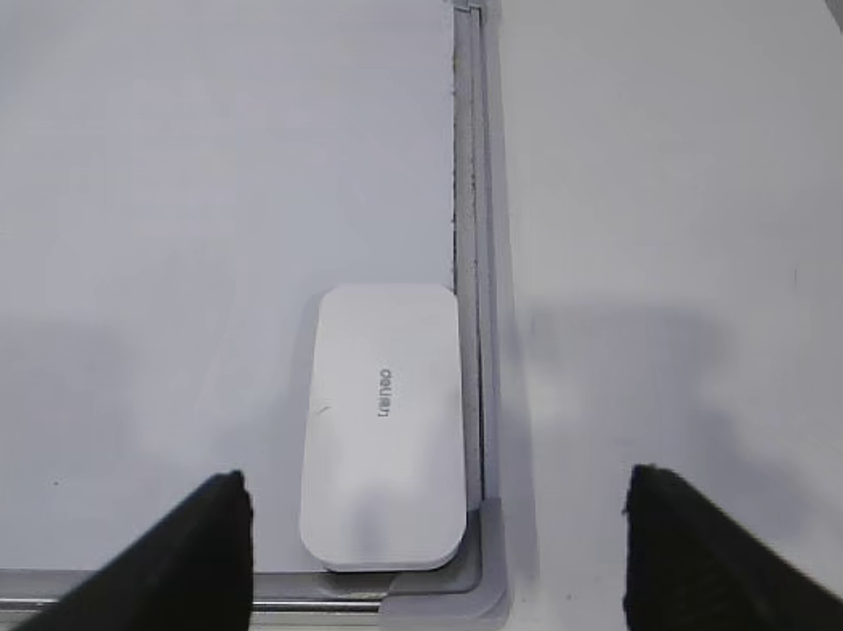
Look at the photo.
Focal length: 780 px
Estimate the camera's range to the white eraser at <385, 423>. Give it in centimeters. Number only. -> 31
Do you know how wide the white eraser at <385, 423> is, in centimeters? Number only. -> 6
